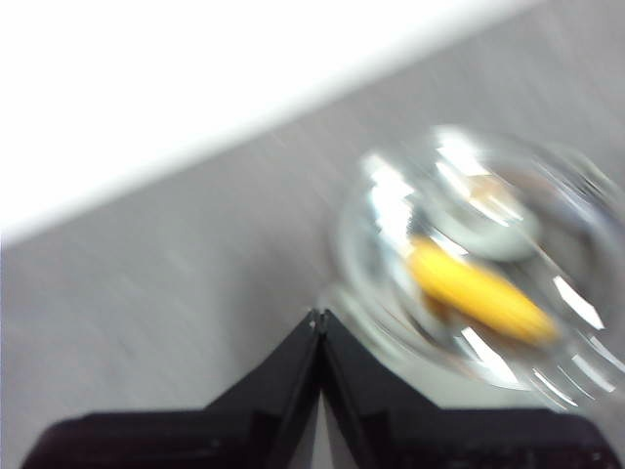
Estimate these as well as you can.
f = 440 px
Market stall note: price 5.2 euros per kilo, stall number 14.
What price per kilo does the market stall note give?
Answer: The note gives a price of 5.2 euros per kilo.
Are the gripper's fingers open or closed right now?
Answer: The gripper is closed, with its fingertips together.
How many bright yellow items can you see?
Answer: Just one
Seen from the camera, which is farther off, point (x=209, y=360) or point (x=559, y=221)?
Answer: point (x=209, y=360)
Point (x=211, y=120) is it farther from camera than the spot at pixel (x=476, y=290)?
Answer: yes
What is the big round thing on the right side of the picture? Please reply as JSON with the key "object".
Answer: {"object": "shiny metal container"}
